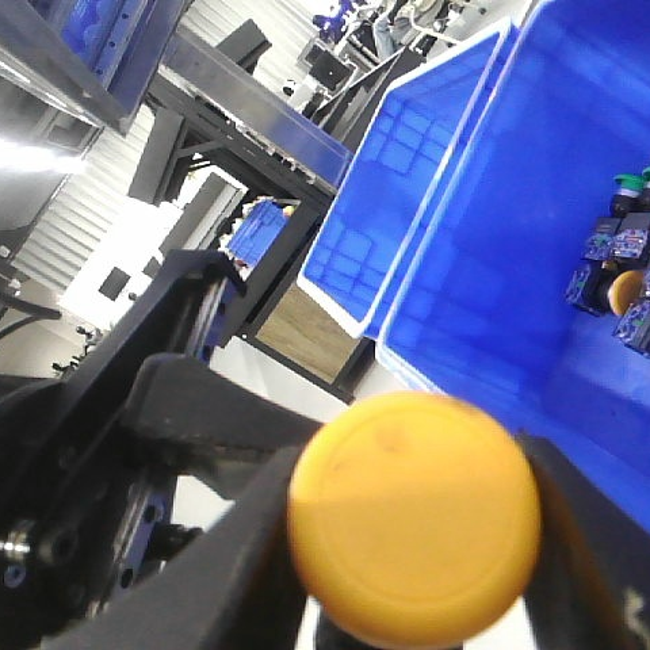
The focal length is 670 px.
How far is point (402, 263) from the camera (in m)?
0.598
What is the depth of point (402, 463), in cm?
9.6
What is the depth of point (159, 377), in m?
0.156
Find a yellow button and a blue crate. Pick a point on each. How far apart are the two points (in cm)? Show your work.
Yellow button: pixel (415, 504), depth ~ 9.3 cm
Blue crate: pixel (412, 148), depth ~ 99.8 cm
Offset in the image plane ~ 26.9 cm
Depth offset = 99.8 - 9.3 = 90.5 cm
Distance = sqrt(offset in the image plane**2 + depth offset**2) = sqrt(26.9**2 + 90.5**2) = 94.4 cm
